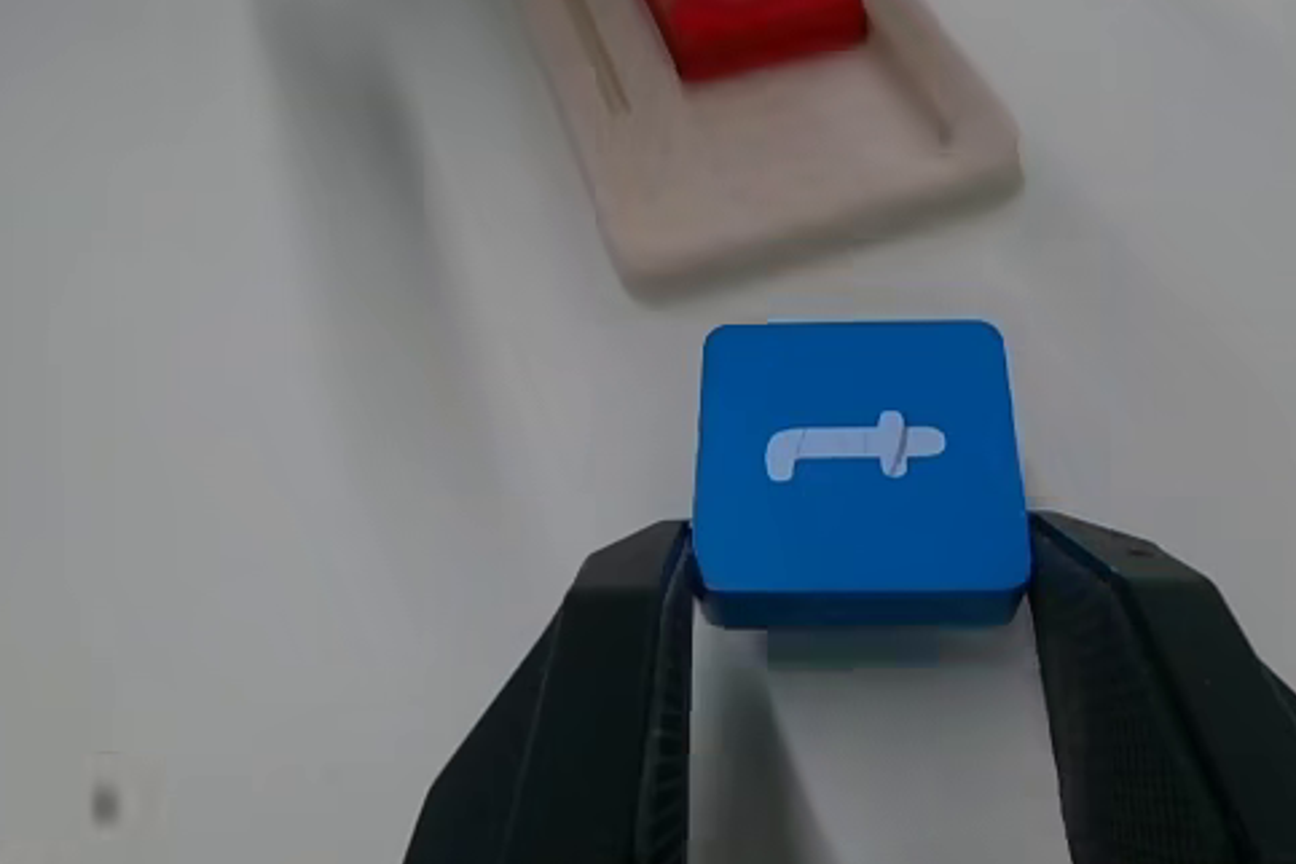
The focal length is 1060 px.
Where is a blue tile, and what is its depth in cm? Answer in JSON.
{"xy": [859, 481], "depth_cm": 9.8}
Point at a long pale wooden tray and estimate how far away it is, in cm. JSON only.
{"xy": [825, 151], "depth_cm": 16.3}
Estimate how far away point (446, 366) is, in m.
0.150
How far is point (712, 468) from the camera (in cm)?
10.0
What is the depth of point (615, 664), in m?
0.072
